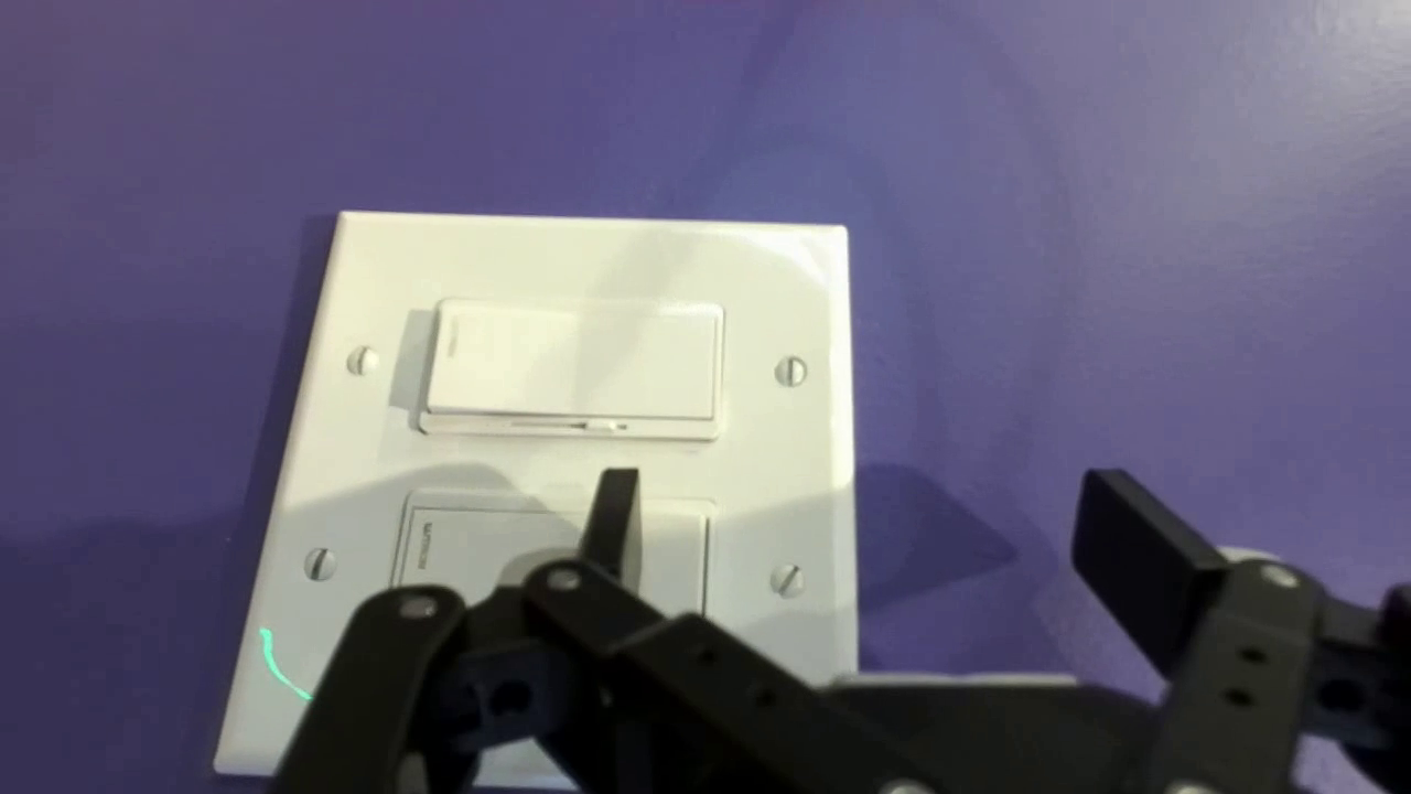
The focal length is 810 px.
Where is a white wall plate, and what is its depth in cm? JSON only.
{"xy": [772, 474], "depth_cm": 17.2}
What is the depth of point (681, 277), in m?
0.19
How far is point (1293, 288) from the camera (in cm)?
19.5
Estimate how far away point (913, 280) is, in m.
0.20
